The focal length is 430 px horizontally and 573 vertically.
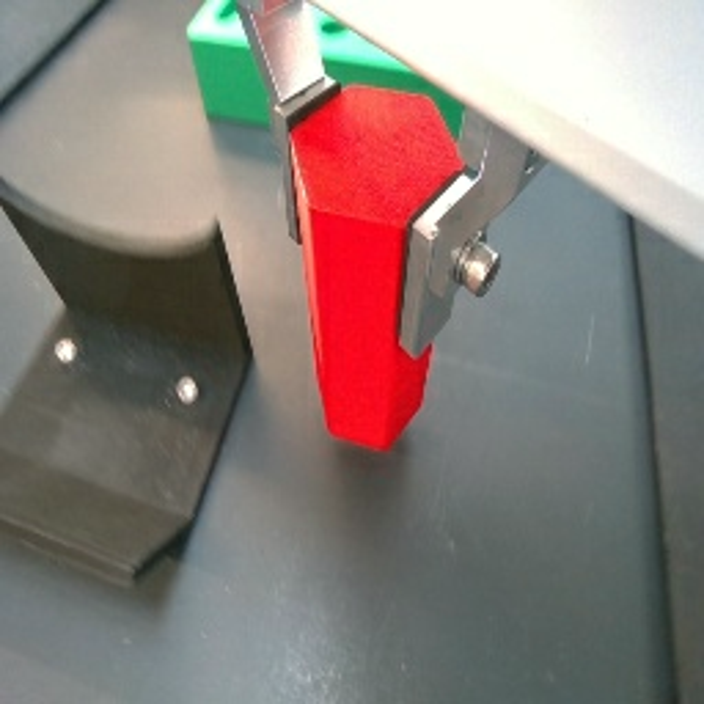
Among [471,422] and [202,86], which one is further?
[202,86]

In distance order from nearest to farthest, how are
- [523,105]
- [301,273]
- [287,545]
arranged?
[523,105]
[287,545]
[301,273]

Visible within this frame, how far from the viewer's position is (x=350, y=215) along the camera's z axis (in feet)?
0.364

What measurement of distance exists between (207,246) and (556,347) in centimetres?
18.9

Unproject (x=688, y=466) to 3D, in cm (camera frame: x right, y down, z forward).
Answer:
(15.3, 3.8, 18.9)

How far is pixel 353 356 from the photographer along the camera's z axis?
146mm

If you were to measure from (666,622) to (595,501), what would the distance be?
0.043 meters

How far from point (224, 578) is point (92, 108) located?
0.327m

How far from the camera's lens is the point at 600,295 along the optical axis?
0.834 feet

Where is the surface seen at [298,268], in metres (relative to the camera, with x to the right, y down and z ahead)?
(-0.029, -0.040, 0.272)

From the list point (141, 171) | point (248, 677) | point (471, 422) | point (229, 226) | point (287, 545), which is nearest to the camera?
point (248, 677)

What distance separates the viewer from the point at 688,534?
17.9 centimetres

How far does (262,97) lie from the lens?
0.322 m

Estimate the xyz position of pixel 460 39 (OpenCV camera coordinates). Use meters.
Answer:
(0.019, -0.038, 0.070)

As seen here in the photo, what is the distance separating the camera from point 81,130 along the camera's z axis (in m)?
0.346

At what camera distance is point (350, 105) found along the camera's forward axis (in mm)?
136

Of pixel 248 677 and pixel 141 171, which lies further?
pixel 141 171

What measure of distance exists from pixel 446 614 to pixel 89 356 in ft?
0.694

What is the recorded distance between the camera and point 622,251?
0.883 ft

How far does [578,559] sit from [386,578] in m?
0.086

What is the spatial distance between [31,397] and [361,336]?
0.196 metres

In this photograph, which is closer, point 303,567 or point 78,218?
point 303,567

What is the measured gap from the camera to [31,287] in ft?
0.892
